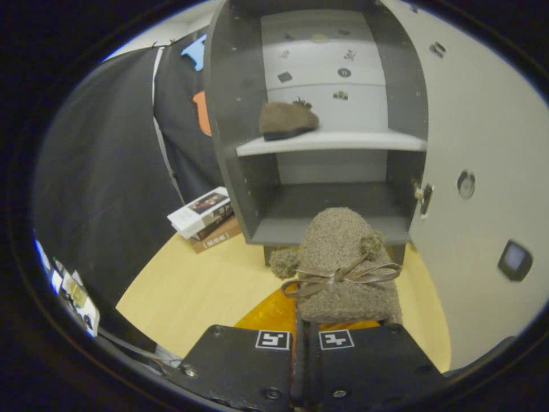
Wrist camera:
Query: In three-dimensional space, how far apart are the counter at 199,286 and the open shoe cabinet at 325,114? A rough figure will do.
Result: The vector from the counter at 199,286 to the open shoe cabinet at 325,114 has a length of 0.65m.
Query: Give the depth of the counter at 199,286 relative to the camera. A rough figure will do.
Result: The distance from the camera to the counter at 199,286 is 0.45m.
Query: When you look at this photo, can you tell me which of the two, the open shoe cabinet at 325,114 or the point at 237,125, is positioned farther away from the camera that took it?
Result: In terms of distance to the camera, between the open shoe cabinet at 325,114 and the point at 237,125 the larger belongs to the open shoe cabinet at 325,114.
